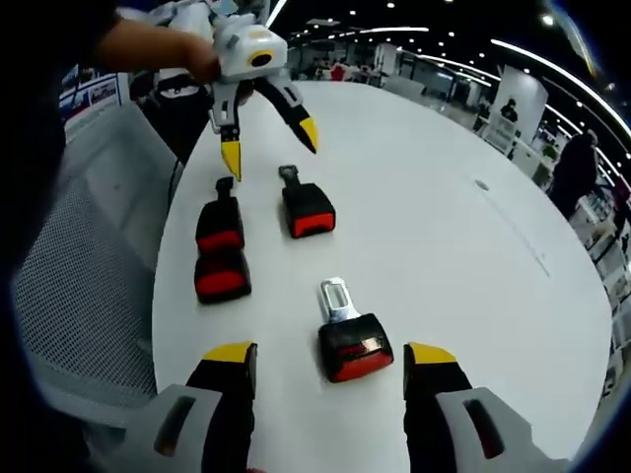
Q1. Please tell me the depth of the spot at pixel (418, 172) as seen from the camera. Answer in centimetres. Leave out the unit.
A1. 36.2

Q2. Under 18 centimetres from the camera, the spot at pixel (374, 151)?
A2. No.

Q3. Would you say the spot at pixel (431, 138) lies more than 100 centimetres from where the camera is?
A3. No.

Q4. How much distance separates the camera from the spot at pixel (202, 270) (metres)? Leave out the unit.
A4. 0.164

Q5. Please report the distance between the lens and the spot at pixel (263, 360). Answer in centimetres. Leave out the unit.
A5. 15.1

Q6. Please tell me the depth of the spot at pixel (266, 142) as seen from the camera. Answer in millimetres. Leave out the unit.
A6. 400

